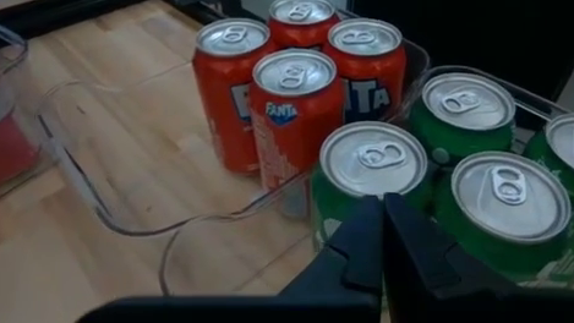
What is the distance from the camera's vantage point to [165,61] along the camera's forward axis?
514mm

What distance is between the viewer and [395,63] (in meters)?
0.280

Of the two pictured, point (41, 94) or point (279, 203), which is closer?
point (279, 203)

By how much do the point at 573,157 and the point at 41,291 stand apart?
0.359 meters

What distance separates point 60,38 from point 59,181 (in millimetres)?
282

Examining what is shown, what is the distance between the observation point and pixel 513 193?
0.592 ft

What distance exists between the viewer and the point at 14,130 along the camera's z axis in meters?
0.365

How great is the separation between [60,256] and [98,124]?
0.514ft

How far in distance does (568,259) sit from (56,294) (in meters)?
0.342

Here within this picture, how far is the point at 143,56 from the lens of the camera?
1.724 feet

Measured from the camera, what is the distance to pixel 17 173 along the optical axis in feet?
1.261

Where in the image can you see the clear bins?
(98, 190)

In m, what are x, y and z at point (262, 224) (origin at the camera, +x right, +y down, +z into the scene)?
(-0.019, 0.052, 0.335)

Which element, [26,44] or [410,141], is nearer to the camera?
[410,141]

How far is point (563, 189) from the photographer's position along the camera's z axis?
0.180 m

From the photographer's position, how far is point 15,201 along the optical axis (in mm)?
372

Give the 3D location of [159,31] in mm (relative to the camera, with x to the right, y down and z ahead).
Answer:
(-176, -183, 570)

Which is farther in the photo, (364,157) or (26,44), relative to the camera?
(26,44)
